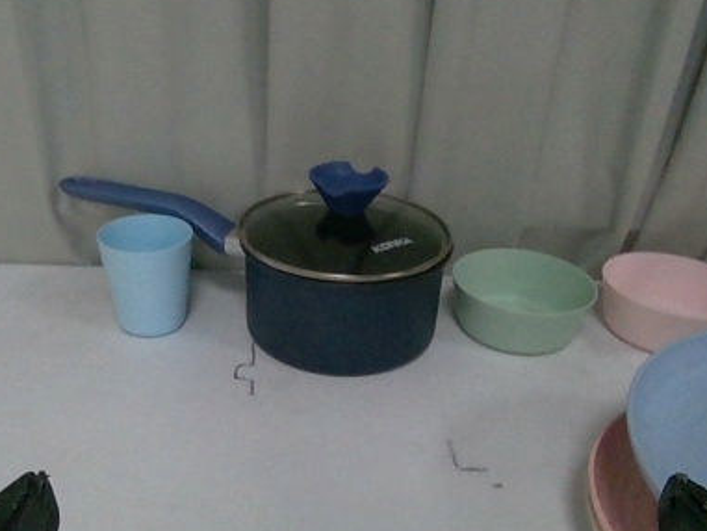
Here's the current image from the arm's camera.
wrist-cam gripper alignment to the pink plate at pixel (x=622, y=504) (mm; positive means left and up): (-193, -233)
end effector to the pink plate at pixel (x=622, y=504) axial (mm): 239
